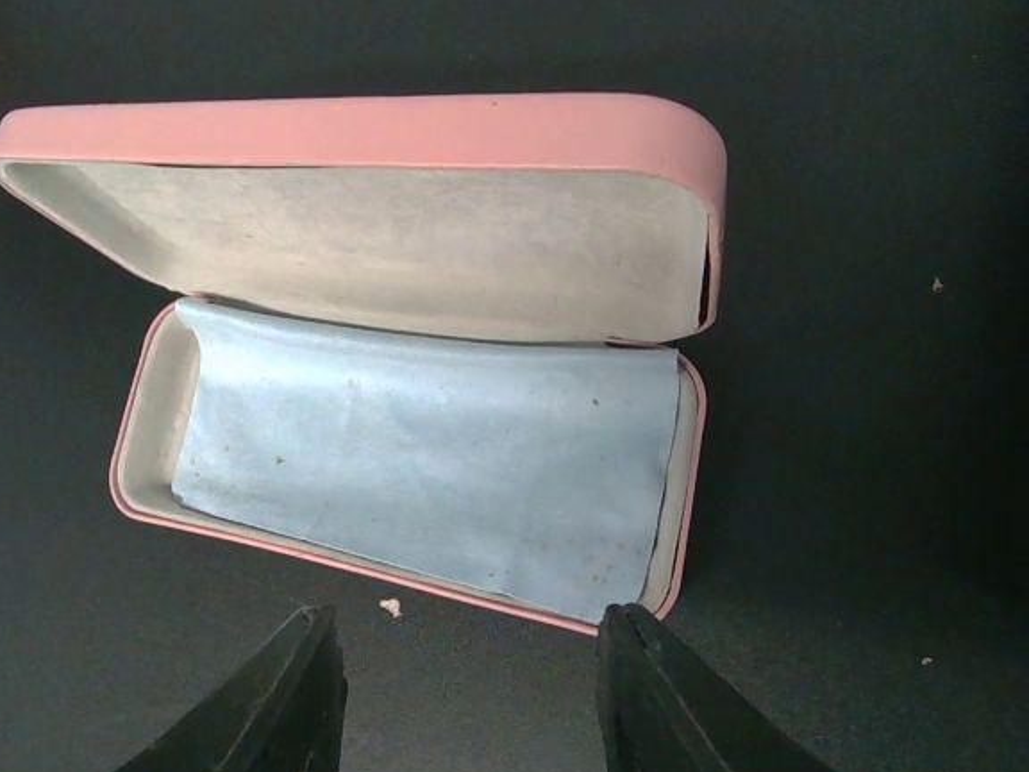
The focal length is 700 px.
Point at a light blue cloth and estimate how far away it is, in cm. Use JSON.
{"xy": [422, 460], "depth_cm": 19.1}
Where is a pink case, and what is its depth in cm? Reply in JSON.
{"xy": [422, 138], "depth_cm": 11.8}
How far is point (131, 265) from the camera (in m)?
0.202
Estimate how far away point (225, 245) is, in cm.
18.7
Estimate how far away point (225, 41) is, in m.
0.256
